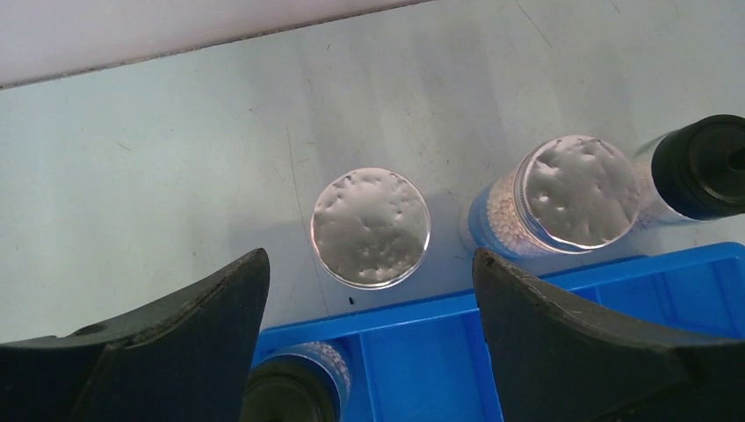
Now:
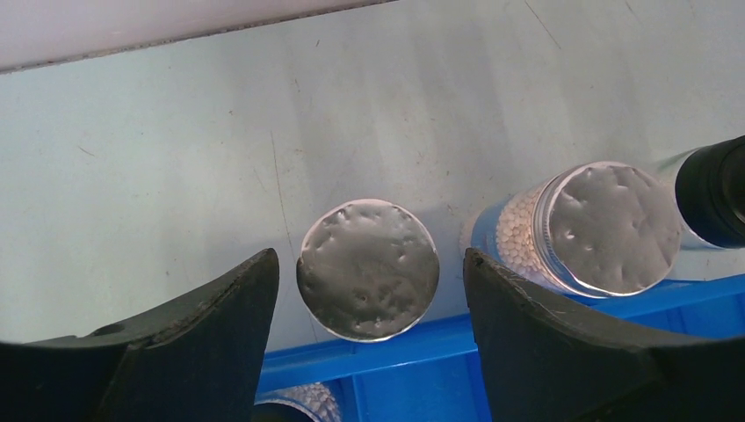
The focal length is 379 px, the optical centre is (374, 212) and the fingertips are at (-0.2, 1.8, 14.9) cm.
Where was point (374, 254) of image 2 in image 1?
[375, 213]
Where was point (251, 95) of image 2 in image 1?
[269, 94]
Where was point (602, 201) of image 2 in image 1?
[571, 168]
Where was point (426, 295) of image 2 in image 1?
[419, 247]
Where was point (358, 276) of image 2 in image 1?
[362, 231]
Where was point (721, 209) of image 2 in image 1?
[690, 183]
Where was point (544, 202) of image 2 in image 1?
[522, 170]
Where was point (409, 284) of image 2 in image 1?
[405, 238]
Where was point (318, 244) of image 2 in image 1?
[328, 205]
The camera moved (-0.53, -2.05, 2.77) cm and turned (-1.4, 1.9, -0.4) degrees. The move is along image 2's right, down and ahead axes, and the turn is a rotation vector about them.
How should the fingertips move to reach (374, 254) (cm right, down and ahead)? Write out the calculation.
Match in image 1: (375, 213)
Lens distortion: small
Without the rotation = (375, 213) rotated by (1.4, -1.9, 0.4) degrees = (362, 204)
Shift in y = 204 - 254 = -50 px
Pixels from centre = 204 - 212 = -8 px
Depth = (focal length × move down - pixels from centre × move ahead) / shift = (379 × (-2.05) - (-8) × 2.77) / (-50) = (-776.95 - (-22.16)) / (-50) = -754.79 / (-50) = 15.1 cm
Right of the camera = (x - centre x) × depth / focal length = (374 - 374) × 15.1 / 379 = 0.0 cm
Down from the camera = (y - centre y) × depth / focal length = (254 - 212) × 15.1 / 379 = 1.7 cm
Offset = (right, down, depth) - fingertips = (0.0, 1.7, 15.1) - (-0.2, 1.8, 14.9) = (0.2, -0.1, 0.2) cm
Is that point where the fingertips would close? yes
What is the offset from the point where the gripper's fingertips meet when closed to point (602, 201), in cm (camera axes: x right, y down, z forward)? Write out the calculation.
Match in image 1: (571, 168)
Lens distortion: small
Without the rotation = (571, 168) rotated by (1.4, -1.9, 0.4) degrees = (556, 161)
Shift in x = 556 - 602 = -46 px
Pixels from centre = 556 - 374 = 182 px
Depth = (focal length × move right - pixels from centre × move ahead) / shift = (379 × (-0.53) - 182 × 2.77) / (-46) = (-200.87 - 504.14) / (-46) = -705.01 / (-46) = 15.3 cm
Right of the camera = (x - centre x) × depth / focal length = (602 - 374) × 15.3 / 379 = 9.2 cm
Down from the camera = (y - centre y) × depth / focal length = (201 - 212) × 15.3 / 379 = -0.4 cm
Offset = (right, down, depth) - fingertips = (9.2, -0.4, 15.3) - (-0.2, 1.8, 14.9) = (9.4, -2.2, 0.4) cm
Is that point where the fingertips would close? no
